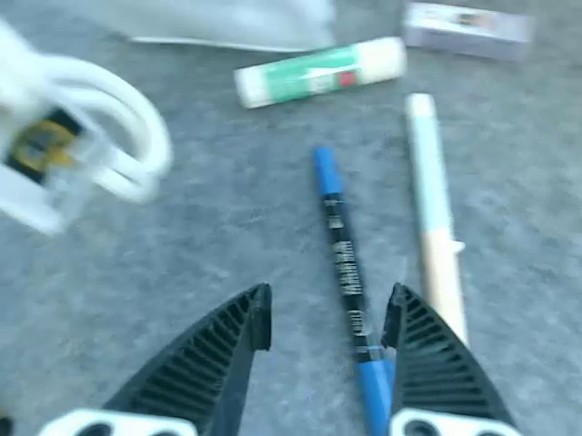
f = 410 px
How much distance separates the camera from the spot at 426,401? Report lengths in millimeters. 83
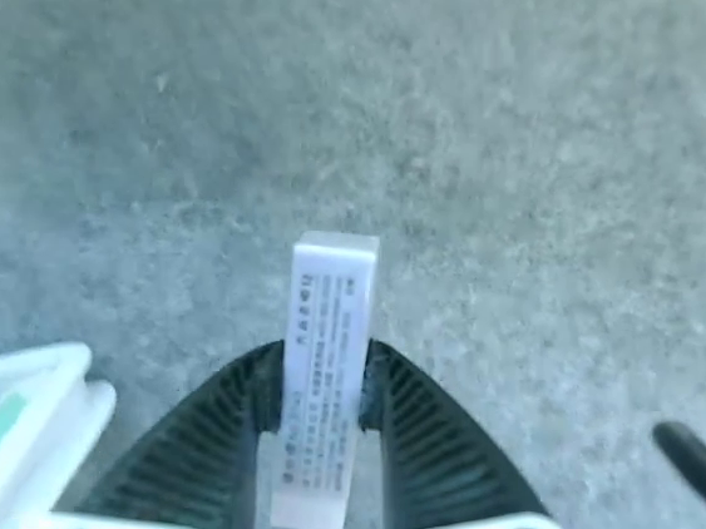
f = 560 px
How much distance separates the camera from the white eraser at pixel 325,351? Report lengths in millimeters. 116
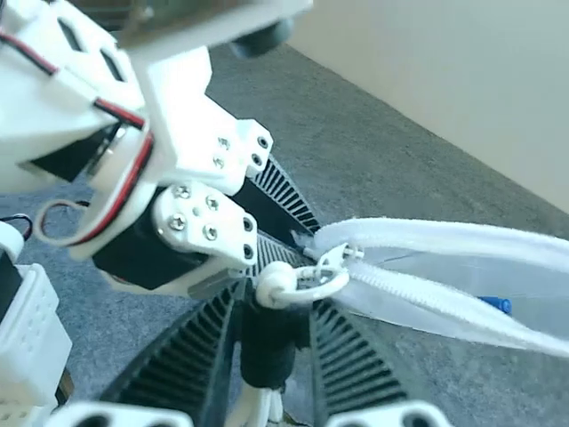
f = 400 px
How much distance separates the camera from the spot at 158,307? Report lengths in millimeters. 314
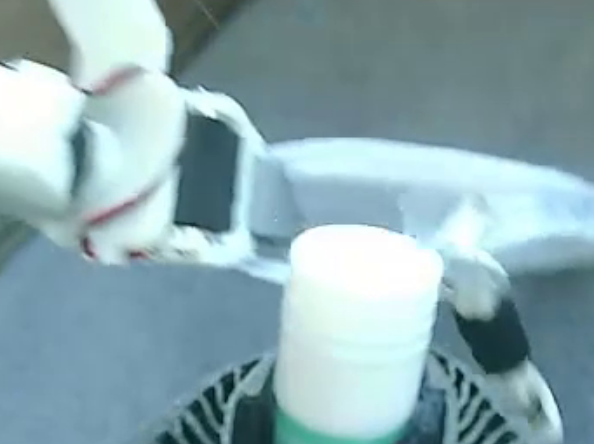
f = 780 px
How much distance separates the camera from the spot at 162,194? Report lengths in millimeters. 248
